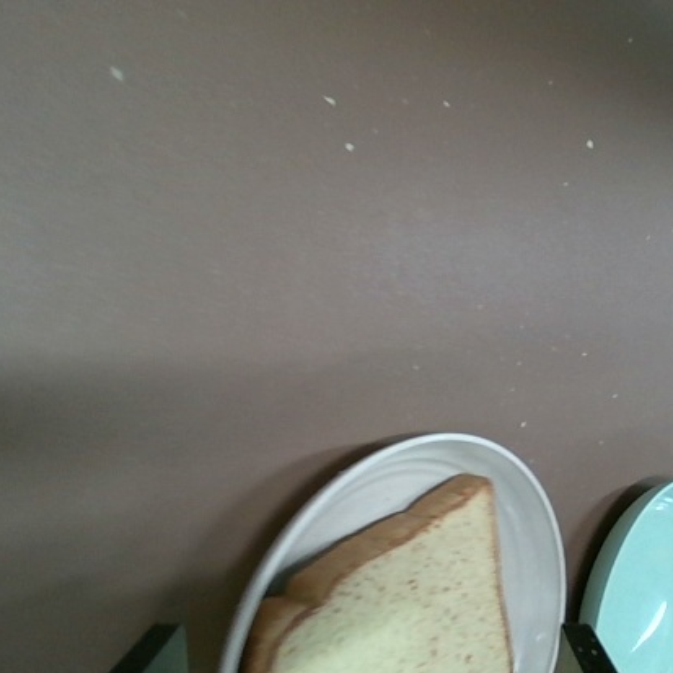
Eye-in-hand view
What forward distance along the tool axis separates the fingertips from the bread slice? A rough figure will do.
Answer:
Roughly 10 centimetres.
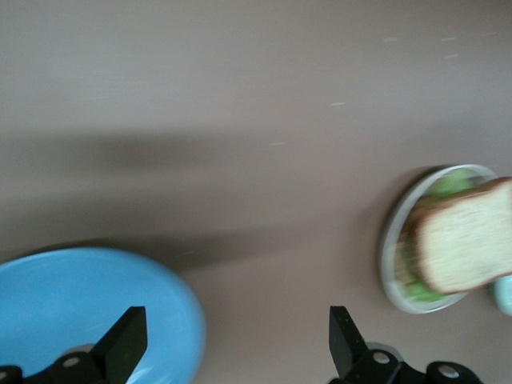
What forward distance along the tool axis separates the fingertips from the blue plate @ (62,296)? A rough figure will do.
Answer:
Roughly 9 centimetres.
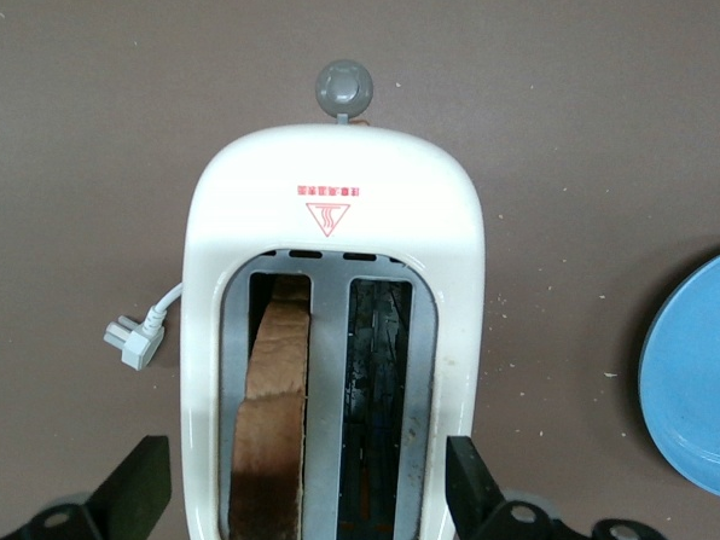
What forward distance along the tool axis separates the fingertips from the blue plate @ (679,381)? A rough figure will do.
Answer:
Roughly 18 centimetres.
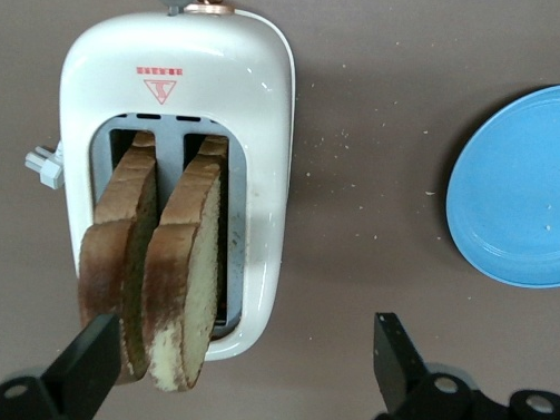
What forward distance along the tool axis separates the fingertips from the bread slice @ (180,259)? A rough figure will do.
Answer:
Roughly 2 centimetres.
